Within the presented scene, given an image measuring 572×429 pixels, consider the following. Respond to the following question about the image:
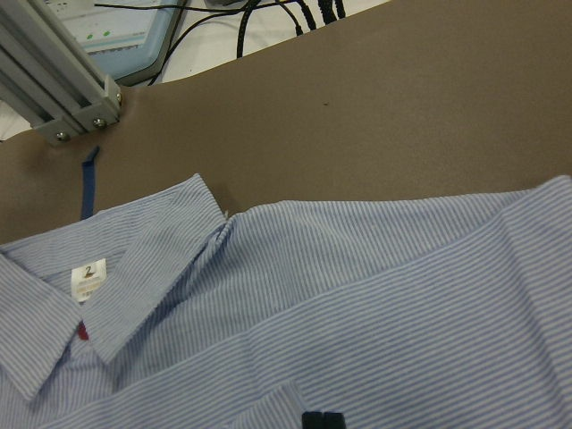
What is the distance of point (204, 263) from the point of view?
0.239m

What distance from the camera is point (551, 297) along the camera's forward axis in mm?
182

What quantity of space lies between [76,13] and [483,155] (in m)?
0.605

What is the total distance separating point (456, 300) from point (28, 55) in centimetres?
29.8

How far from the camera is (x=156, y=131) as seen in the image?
1.045 feet

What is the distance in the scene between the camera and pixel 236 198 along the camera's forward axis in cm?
26.9

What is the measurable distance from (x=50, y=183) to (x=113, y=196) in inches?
2.56

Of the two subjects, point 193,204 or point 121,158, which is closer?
point 193,204

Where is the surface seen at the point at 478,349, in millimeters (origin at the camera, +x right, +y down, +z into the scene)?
(86, 61, 185)

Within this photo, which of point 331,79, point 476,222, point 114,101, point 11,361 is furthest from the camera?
point 114,101

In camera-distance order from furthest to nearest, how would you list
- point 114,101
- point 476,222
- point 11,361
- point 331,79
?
point 114,101, point 331,79, point 11,361, point 476,222

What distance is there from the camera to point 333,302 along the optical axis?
211 millimetres

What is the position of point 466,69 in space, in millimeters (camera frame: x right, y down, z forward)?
(118, -94, 270)

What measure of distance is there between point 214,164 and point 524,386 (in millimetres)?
218

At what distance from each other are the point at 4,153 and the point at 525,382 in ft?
1.336

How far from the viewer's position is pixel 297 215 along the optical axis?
242 millimetres

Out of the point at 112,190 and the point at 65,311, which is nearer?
the point at 65,311

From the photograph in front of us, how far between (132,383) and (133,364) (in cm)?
1.2

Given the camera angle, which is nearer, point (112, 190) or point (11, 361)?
point (11, 361)

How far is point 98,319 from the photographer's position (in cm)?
23.6

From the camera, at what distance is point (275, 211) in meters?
0.244

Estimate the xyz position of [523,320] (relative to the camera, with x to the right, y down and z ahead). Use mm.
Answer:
(105, 48, 184)

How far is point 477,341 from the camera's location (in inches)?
7.36
